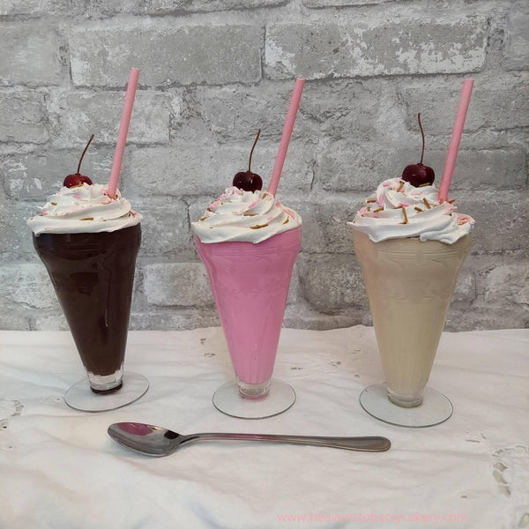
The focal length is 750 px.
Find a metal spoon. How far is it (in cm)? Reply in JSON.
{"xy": [175, 441], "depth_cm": 53.2}
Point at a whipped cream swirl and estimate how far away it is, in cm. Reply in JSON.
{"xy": [410, 214], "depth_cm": 53.3}
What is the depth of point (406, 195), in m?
0.551
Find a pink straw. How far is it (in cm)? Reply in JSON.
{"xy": [122, 132], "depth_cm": 58.5}
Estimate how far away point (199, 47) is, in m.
0.667
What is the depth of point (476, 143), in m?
0.668
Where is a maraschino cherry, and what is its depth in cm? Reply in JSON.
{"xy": [419, 168], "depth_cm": 55.6}
